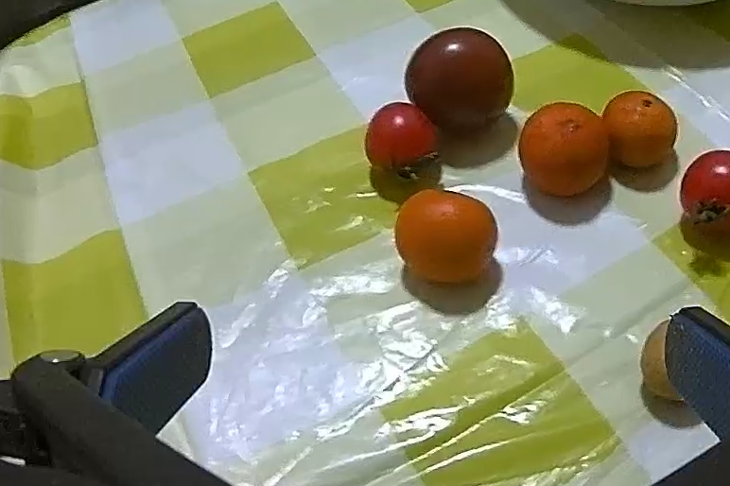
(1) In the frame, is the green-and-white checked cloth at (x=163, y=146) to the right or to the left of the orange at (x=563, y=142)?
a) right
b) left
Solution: b) left
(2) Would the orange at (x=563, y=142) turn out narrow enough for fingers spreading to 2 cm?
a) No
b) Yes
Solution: a) No
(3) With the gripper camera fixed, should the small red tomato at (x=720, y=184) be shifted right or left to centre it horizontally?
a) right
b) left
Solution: b) left
